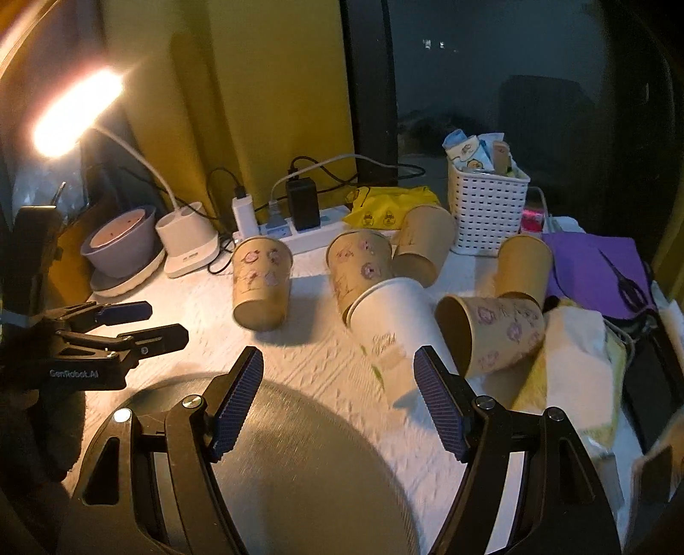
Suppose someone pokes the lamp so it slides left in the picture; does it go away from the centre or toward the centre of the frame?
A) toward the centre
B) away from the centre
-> B
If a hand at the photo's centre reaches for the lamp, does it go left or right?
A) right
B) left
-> B
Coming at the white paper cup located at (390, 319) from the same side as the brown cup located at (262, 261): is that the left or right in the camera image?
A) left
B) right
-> A
